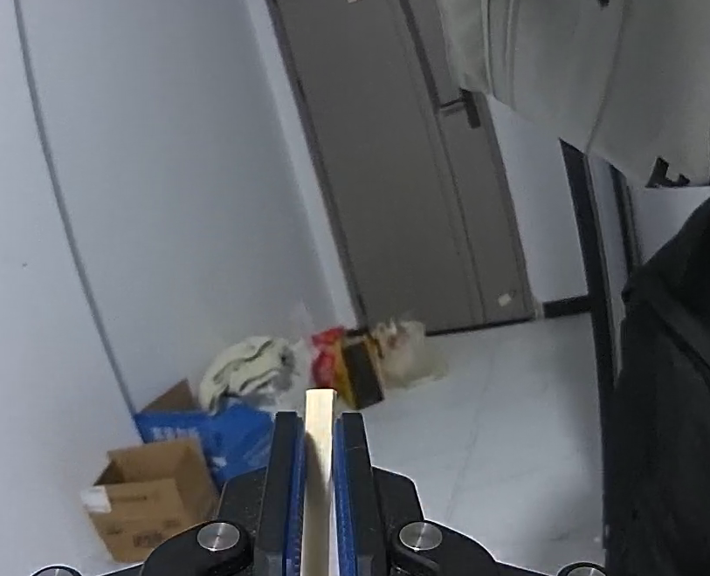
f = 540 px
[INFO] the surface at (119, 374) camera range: 128 centimeters
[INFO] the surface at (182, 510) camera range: 100 centimeters
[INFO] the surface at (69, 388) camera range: 111 centimeters
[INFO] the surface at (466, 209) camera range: 230 centimeters
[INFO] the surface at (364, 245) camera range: 251 centimeters
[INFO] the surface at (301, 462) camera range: 10 centimeters
